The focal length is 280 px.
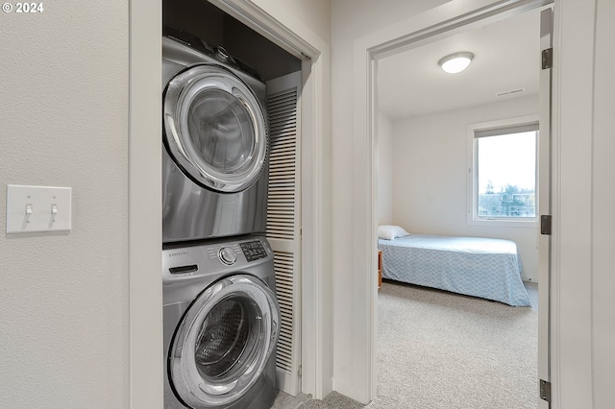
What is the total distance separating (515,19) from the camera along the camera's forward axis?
2.37 m

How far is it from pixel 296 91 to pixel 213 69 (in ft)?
1.84

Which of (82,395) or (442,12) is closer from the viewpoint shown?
(82,395)

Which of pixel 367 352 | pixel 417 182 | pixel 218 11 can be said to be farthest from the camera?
pixel 417 182

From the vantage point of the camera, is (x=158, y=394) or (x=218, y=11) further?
(x=218, y=11)

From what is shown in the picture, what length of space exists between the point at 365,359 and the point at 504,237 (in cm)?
383

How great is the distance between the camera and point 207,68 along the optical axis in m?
1.31

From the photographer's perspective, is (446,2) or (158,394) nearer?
(158,394)

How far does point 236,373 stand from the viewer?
1.42m

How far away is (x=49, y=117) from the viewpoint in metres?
0.74

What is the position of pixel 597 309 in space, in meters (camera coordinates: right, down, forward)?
(1.11, 0.40, 1.08)

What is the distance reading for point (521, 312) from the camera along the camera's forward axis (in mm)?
3021

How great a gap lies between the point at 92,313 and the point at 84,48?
2.48 feet

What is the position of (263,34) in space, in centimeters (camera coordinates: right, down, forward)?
(-22, -87, 144)

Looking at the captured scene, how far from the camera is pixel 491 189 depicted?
4.53 metres

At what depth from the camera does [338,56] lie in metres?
1.74

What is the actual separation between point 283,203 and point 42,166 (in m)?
1.21

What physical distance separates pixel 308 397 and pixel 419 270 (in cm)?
258

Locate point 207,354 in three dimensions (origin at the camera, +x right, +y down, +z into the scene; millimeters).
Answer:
(-508, 760, 1424)

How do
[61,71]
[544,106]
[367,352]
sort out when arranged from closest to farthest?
[61,71]
[544,106]
[367,352]

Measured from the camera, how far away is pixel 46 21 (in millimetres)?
737

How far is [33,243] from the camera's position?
719 mm

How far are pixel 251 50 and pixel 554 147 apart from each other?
6.20 ft
